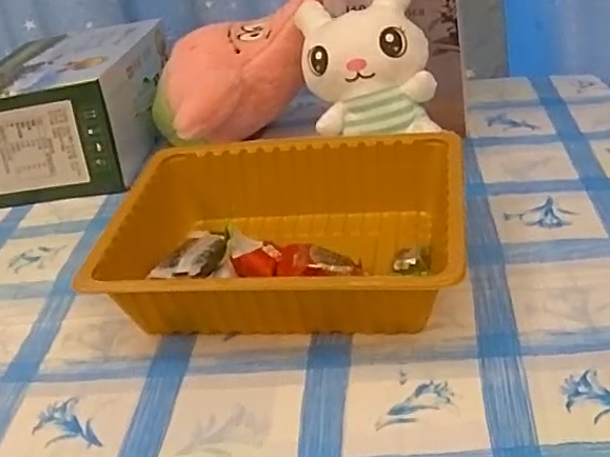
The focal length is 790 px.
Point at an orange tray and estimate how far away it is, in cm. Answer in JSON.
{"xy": [365, 199], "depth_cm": 68.7}
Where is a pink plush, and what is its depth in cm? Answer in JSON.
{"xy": [231, 76], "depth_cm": 81.1}
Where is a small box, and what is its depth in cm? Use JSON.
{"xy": [61, 118], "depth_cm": 78.0}
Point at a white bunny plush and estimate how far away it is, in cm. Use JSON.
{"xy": [365, 61], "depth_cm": 70.9}
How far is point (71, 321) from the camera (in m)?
0.639
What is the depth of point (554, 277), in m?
0.589
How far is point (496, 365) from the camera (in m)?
0.521
